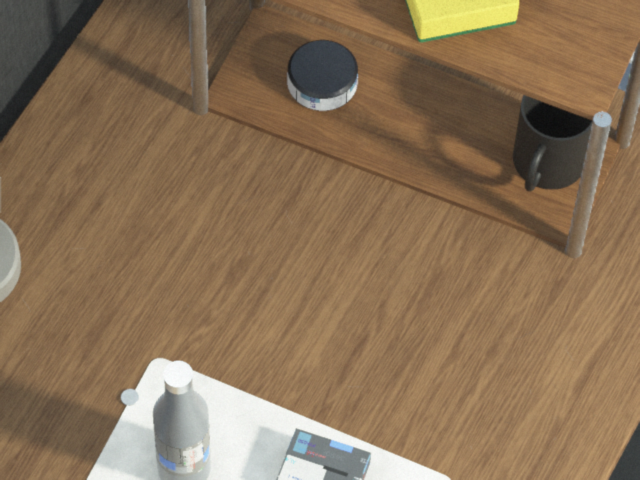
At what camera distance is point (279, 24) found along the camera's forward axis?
10.082ft

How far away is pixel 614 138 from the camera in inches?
118.15

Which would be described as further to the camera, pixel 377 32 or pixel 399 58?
pixel 399 58

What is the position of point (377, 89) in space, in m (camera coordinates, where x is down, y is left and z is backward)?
(-0.183, -0.070, -3.029)

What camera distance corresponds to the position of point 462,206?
2954 millimetres

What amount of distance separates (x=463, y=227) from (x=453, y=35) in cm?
30.2

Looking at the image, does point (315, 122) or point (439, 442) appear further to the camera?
point (315, 122)

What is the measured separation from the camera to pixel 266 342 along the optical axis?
2.865 m

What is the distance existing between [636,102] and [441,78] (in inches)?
10.07

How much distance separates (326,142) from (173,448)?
1.617 ft

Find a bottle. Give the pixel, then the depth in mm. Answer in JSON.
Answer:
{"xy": [181, 427], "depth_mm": 2639}

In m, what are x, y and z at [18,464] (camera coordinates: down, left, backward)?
(0.250, 0.336, -2.783)

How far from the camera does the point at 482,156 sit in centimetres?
298.5

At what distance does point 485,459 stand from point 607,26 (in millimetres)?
501

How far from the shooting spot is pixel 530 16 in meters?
2.746

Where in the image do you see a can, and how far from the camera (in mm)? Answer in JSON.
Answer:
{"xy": [322, 75], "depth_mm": 2995}

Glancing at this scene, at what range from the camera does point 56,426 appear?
280.7 centimetres

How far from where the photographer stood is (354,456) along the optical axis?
9.064ft

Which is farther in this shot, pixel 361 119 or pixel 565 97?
pixel 361 119
